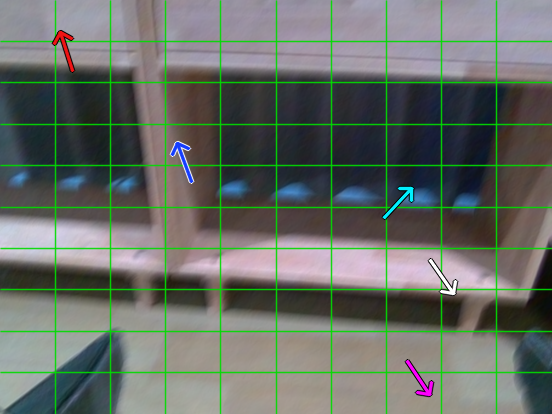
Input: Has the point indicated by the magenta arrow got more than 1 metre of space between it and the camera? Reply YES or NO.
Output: NO
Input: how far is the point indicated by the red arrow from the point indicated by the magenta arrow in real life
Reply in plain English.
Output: approx 0.771 metres
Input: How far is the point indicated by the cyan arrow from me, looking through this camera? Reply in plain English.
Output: Depth: 1.090 metres.
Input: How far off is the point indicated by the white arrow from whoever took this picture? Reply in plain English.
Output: Depth: 0.824 metres.
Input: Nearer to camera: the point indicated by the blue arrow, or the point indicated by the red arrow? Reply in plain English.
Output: The nearer one is the point indicated by the red arrow.
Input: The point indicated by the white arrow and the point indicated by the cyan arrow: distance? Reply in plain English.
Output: Just about 0.326 metres.
